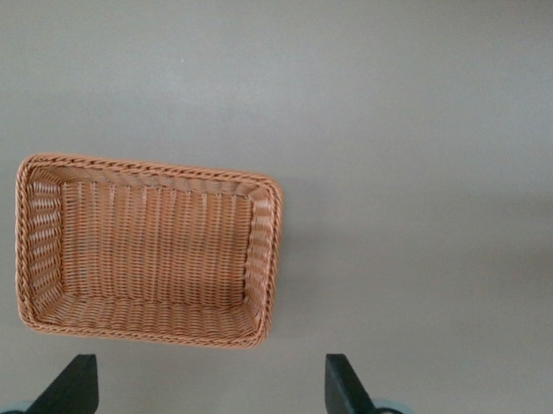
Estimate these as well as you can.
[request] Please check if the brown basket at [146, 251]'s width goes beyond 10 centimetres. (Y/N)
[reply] Y
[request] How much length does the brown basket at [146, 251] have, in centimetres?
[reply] 34.0 centimetres
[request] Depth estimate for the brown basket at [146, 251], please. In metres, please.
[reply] 0.566 metres
